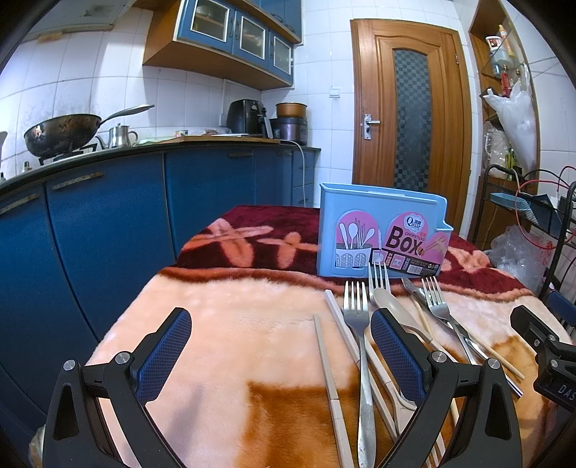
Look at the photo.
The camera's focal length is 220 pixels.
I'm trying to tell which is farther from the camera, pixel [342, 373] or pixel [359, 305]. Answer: Between pixel [342, 373] and pixel [359, 305], the more distant from the lens is pixel [359, 305].
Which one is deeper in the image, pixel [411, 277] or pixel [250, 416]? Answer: Between pixel [250, 416] and pixel [411, 277], the object deeper in the scene is pixel [411, 277].
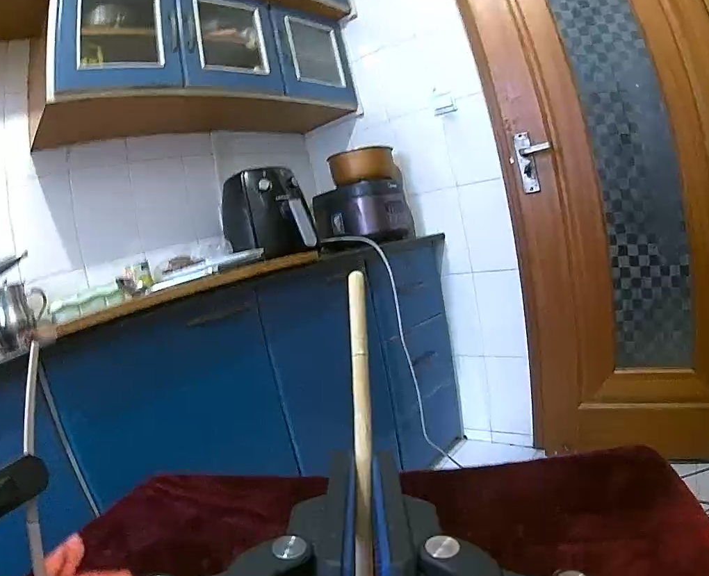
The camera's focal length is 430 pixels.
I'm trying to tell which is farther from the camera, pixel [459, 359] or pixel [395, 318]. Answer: Between pixel [459, 359] and pixel [395, 318], the more distant from the lens is pixel [459, 359].
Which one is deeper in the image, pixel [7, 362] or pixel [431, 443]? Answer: Between pixel [431, 443] and pixel [7, 362], the object deeper in the scene is pixel [431, 443].
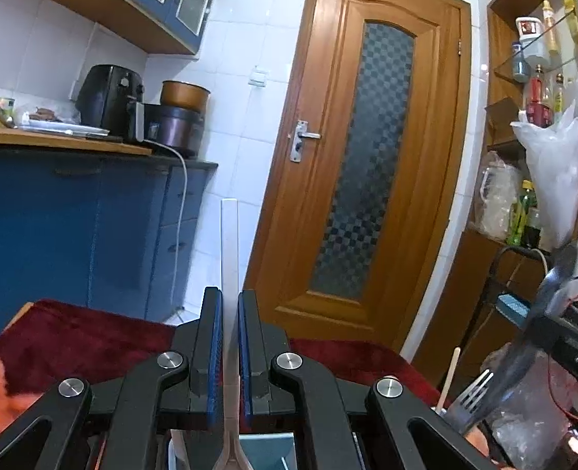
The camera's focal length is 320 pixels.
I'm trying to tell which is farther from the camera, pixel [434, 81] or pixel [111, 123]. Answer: Between pixel [434, 81] and pixel [111, 123], the more distant from the lens is pixel [434, 81].
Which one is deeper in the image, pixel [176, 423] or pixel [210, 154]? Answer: Between pixel [210, 154] and pixel [176, 423], the object deeper in the scene is pixel [210, 154].
